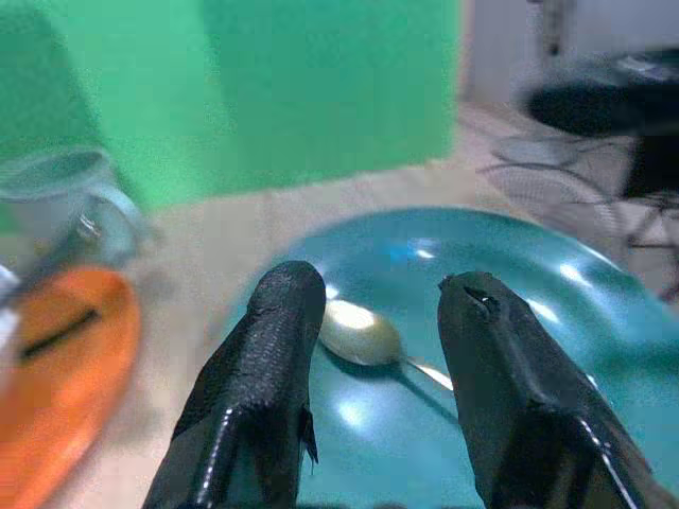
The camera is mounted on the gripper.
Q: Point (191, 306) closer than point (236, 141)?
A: Yes
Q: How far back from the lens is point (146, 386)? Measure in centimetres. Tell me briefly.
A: Relative to the camera, point (146, 386) sits at a depth of 24.6 centimetres.
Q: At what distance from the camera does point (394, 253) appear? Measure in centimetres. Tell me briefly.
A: The distance between the lens and point (394, 253) is 30.4 centimetres.
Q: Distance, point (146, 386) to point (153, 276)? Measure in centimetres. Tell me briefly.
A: Point (146, 386) and point (153, 276) are 10.8 centimetres apart.
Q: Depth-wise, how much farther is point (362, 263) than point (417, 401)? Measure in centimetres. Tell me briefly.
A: Measured from the camera, point (362, 263) sits behind point (417, 401) by 7.8 centimetres.
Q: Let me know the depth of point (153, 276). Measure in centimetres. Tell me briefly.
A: Point (153, 276) sits 33.0 centimetres from the camera.
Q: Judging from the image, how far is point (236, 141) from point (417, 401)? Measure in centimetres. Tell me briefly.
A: Point (236, 141) and point (417, 401) are 28.7 centimetres apart.
